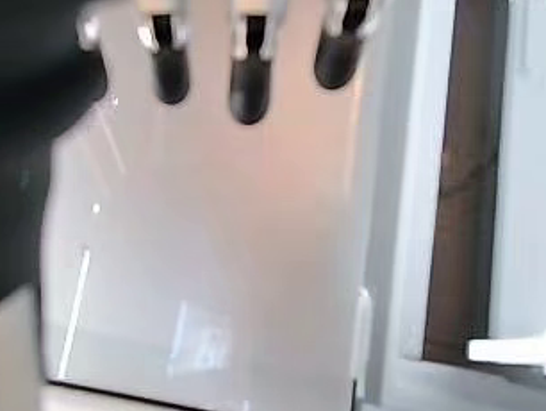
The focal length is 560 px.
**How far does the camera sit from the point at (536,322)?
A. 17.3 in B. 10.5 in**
A. 17.3 in

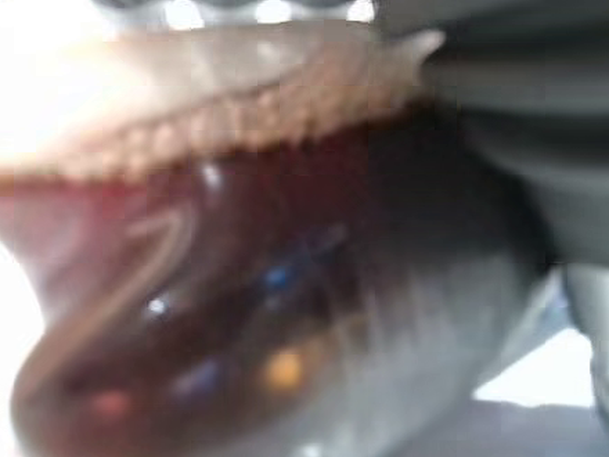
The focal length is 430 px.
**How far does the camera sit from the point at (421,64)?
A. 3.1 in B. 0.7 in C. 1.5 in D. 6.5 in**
A. 3.1 in

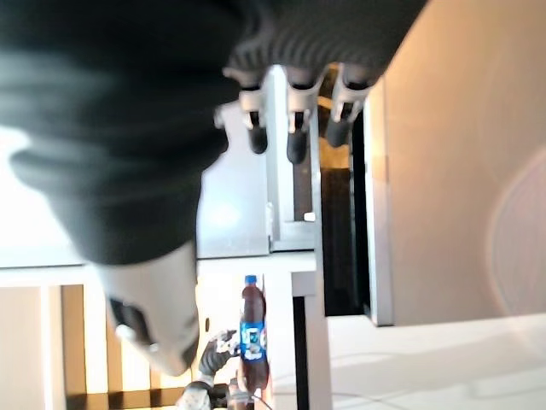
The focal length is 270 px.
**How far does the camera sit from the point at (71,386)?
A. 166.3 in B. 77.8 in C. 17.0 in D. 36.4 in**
D. 36.4 in

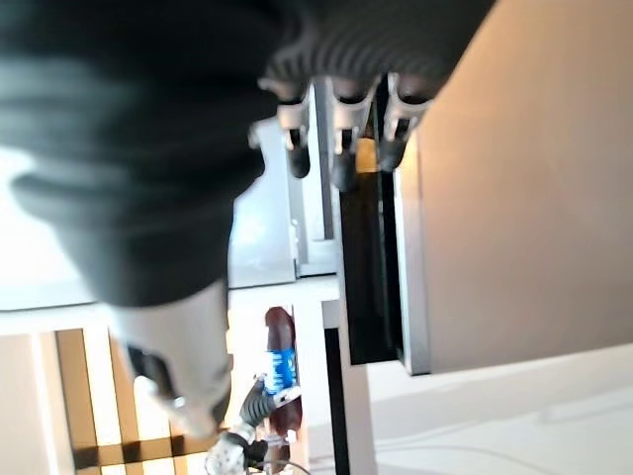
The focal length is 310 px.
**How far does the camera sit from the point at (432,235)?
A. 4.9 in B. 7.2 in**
B. 7.2 in

